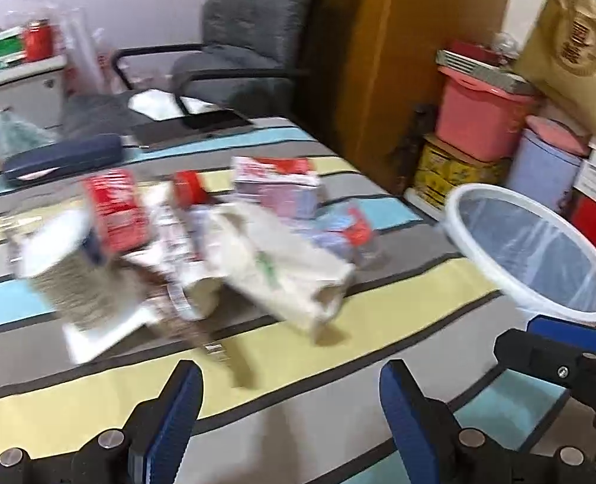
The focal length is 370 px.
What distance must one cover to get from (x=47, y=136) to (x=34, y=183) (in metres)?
0.48

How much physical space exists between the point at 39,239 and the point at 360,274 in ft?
0.69

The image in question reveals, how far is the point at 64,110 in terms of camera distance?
671 millimetres

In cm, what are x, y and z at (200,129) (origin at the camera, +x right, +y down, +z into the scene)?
(-12.3, -14.5, 43.9)

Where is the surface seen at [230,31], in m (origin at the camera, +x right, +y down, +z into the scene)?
(-0.150, -0.482, 0.722)

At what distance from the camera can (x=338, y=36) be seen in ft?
2.47

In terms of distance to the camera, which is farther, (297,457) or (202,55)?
(202,55)

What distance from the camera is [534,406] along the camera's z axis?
0.594ft

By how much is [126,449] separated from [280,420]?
110 mm

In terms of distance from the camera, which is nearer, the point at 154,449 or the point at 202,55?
the point at 154,449

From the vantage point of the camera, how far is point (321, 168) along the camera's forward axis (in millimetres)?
398

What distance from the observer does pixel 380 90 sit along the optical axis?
784 mm

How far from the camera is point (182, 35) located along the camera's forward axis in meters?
1.11

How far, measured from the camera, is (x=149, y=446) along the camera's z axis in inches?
2.67

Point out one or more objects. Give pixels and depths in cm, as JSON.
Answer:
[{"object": "striped bedspread", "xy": [0, 413], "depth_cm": 13.0}]

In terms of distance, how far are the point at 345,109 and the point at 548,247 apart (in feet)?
1.85

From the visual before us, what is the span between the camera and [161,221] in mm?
210

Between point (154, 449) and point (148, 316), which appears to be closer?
point (154, 449)
